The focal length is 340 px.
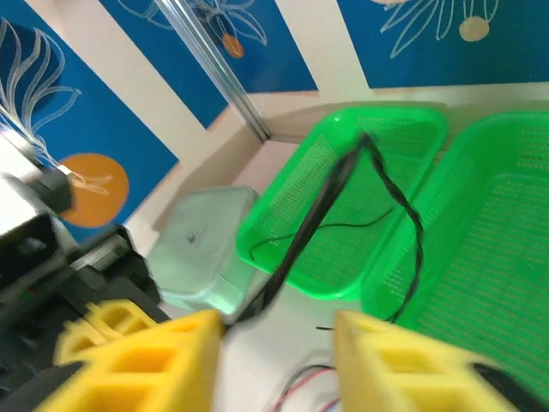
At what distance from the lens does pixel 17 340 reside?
0.489 ft

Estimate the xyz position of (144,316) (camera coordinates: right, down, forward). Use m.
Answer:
(-0.063, 0.054, 0.165)

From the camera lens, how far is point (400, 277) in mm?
446

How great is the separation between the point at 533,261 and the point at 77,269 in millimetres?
507

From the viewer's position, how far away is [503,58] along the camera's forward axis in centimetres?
44.8

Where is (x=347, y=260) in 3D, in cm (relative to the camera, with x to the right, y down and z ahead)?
(12.7, 9.2, 57.1)

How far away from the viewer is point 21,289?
0.509 feet

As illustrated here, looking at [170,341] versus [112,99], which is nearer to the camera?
[170,341]

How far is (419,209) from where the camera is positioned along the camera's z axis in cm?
45.6

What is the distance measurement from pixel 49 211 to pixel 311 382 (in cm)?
45.3

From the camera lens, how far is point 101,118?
2.326 ft

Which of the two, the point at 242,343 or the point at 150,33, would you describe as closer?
the point at 242,343

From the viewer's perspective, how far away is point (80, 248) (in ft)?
0.608

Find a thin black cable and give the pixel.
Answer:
(312, 220)

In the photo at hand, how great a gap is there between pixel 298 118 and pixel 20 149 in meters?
0.759

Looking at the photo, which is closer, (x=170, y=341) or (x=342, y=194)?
(x=170, y=341)

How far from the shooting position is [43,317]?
0.511 feet

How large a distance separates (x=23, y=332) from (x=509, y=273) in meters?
0.509
